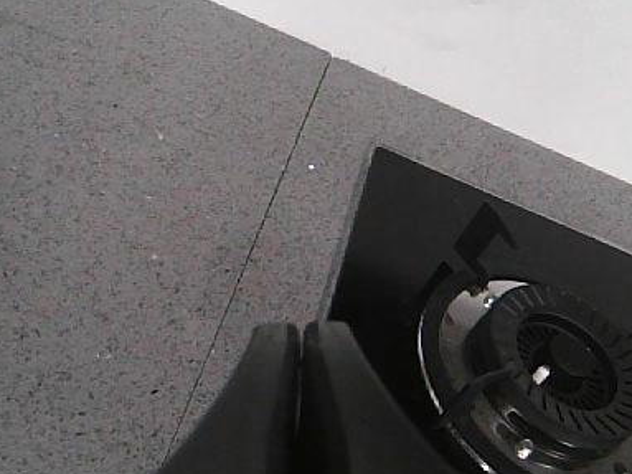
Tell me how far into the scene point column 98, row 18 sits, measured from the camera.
about 642mm
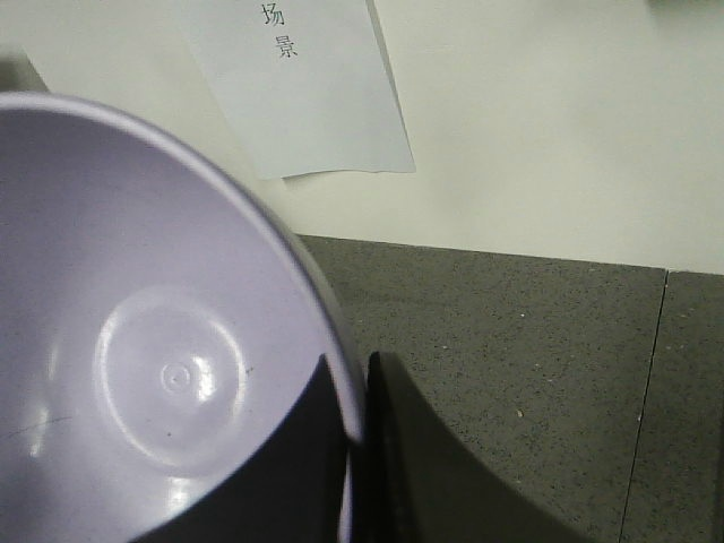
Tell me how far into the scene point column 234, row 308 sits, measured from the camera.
about 142mm
